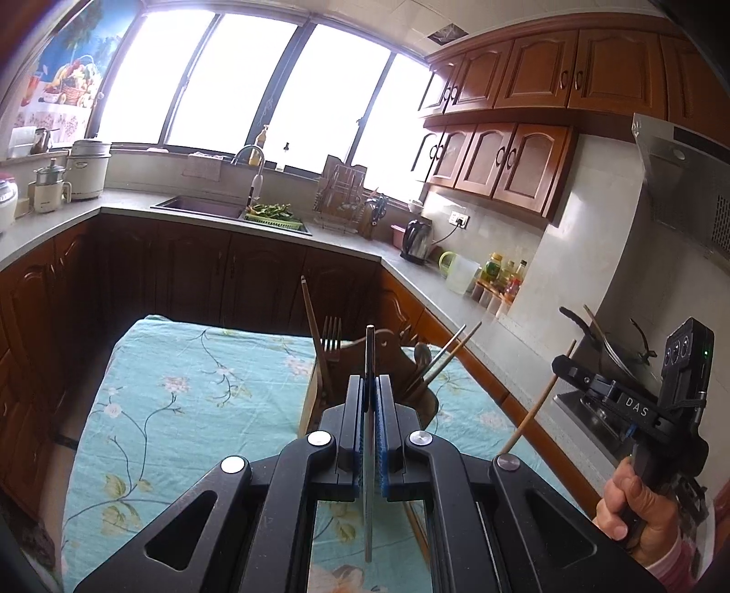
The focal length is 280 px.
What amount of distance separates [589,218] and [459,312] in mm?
638

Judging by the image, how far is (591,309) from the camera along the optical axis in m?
0.741

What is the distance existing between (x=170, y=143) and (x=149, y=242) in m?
0.907

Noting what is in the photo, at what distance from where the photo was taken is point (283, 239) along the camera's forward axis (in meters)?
1.150

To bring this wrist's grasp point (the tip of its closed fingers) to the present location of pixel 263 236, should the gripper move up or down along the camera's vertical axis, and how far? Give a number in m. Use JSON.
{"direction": "up", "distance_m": 0.350}

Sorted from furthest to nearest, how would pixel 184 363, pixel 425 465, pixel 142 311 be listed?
pixel 142 311 > pixel 184 363 > pixel 425 465

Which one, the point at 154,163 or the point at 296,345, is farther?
the point at 154,163

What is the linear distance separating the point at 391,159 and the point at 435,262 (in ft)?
2.762

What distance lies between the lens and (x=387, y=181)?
6.437ft

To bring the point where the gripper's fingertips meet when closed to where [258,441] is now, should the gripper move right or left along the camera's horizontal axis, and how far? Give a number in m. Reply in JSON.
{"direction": "left", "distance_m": 0.145}

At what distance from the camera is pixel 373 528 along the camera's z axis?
27.1 cm

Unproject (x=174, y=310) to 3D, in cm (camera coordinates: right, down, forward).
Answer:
(-91.8, -0.6, 113.1)

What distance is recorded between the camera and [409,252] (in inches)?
61.02

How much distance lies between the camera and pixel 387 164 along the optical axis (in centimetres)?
189.3

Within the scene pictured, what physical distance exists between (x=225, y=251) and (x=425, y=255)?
42.28 inches

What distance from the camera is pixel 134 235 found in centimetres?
91.3

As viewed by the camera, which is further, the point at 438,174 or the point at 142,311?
the point at 438,174

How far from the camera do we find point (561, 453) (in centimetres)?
47.5

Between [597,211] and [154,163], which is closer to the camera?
[597,211]

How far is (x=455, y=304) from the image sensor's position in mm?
1111

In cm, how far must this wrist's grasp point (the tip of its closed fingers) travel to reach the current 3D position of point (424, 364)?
24.3

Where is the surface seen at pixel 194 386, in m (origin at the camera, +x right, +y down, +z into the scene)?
(-0.266, 0.115, 0.369)

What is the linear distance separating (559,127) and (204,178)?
1831mm

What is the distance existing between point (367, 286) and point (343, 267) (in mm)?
162

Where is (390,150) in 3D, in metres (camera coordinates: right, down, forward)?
(0.172, -1.182, 1.839)

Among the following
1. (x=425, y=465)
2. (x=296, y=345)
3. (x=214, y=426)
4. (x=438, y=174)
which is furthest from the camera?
(x=438, y=174)

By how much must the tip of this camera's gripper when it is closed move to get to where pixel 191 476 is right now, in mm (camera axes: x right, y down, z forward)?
(-206, 158, 115)
